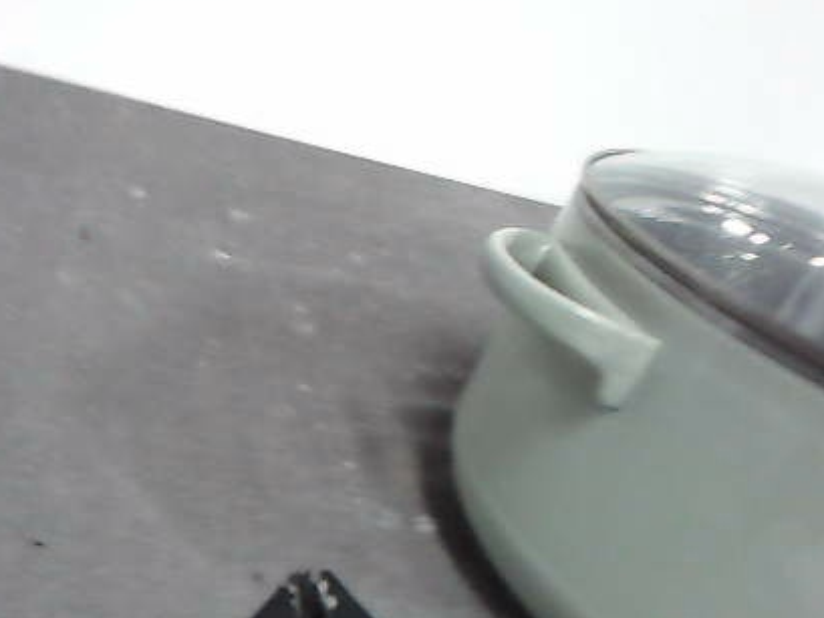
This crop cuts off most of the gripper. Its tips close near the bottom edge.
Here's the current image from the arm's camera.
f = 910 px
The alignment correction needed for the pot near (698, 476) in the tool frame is 11.2 cm to the right and 3.7 cm down.
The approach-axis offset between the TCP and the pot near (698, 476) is 12.8 cm.
